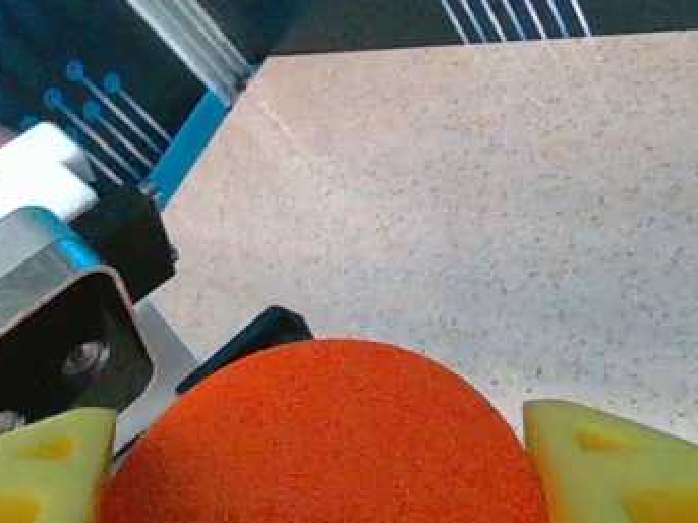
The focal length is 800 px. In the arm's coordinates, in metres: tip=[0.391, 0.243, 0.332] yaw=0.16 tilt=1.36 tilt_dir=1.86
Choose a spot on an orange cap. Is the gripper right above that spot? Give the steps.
Orange cap: pixel (322, 493)
Going straight down, the gripper lands at: (326, 450)
Offset right in the image: about 0.004 m
Offset up in the image: about -0.011 m
Image right, in the arm's axes = (cos(yaw), sin(yaw)) = (cos(0.16), sin(0.16)) = (0.987, 0.159)
Image up, in the arm's axes = (-sin(yaw), cos(yaw)) = (-0.159, 0.987)
Move = offset right * image right + offset up * image up = 0.004 * (0.987, 0.159) + (-0.011) * (-0.159, 0.987) = (0.006, -0.010) m
Goal = tip + move = (0.391, 0.243) + (0.006, -0.010) = (0.397, 0.233) m
Distance to move = sqrt(0.006^2 + (-0.010)^2) = 0.012 m
Lined up (within 0.02 m)? 0.012 < 0.02, so yes
